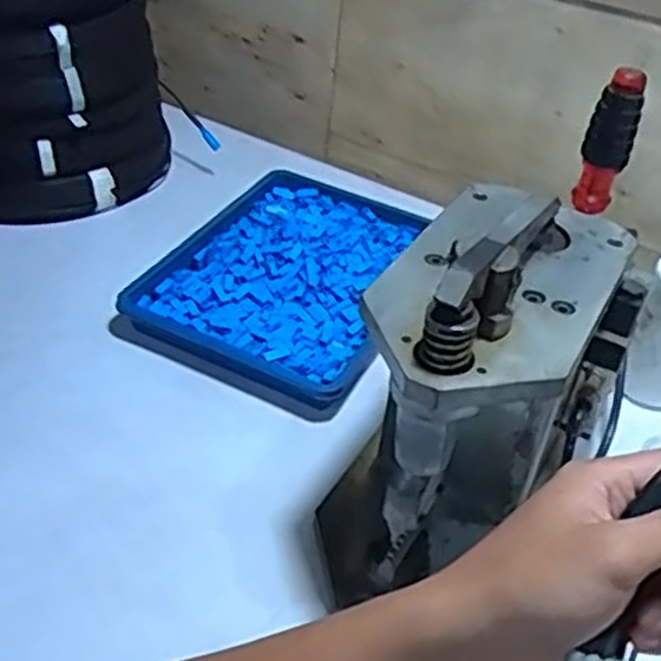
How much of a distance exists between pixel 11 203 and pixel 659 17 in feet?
2.408

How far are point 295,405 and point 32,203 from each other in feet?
1.272

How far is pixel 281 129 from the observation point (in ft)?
4.053

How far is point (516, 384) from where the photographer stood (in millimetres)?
466

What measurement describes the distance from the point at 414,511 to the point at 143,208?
0.576 metres

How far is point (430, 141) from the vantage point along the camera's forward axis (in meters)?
1.119

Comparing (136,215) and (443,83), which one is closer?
(136,215)

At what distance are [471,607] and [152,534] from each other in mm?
379

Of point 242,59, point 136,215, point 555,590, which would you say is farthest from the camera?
point 242,59

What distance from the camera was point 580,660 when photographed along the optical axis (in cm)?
33.8

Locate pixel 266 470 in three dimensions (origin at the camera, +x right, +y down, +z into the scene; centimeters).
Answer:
(-5.3, 11.6, 68.3)

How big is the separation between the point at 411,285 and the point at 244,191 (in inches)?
17.99

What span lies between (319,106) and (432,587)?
3.111ft

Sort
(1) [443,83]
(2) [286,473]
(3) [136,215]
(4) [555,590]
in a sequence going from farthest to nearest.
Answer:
(1) [443,83] > (3) [136,215] > (2) [286,473] > (4) [555,590]

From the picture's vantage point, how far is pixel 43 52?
798mm

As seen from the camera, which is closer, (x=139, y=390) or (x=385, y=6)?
(x=139, y=390)

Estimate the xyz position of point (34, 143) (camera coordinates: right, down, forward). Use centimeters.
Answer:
(-30.3, -19.2, 85.7)

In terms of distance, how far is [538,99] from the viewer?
101.3 cm

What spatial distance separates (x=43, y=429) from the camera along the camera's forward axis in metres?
0.714

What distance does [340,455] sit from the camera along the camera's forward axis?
69.6cm

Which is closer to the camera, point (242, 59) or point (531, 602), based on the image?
point (531, 602)

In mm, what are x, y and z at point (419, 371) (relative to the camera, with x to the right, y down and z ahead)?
(50, 23, 462)

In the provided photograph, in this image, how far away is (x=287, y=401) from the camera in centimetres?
73.7
